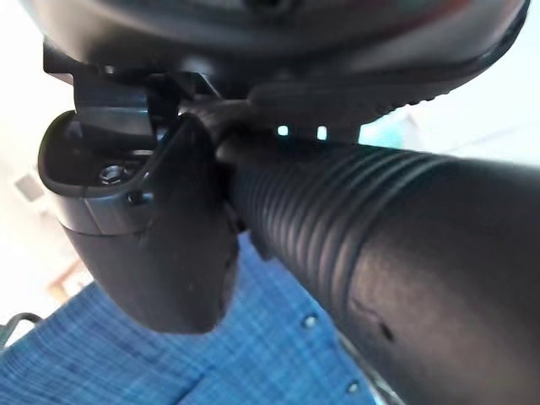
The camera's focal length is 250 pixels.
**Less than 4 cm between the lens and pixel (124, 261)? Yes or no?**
No

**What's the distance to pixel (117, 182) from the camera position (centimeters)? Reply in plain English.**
Pixel (117, 182) is at a depth of 5.1 cm.

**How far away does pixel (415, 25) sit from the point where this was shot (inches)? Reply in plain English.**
Along the camera's viewing axis, pixel (415, 25) is 1.5 in out.

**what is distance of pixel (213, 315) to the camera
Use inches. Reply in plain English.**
Looking through the camera, pixel (213, 315) is about 3.0 in away.

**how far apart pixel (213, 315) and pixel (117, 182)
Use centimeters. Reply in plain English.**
The actual distance between pixel (213, 315) and pixel (117, 182) is close to 4.7 cm.

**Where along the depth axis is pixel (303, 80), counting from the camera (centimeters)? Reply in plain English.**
Pixel (303, 80) is at a depth of 4.8 cm.

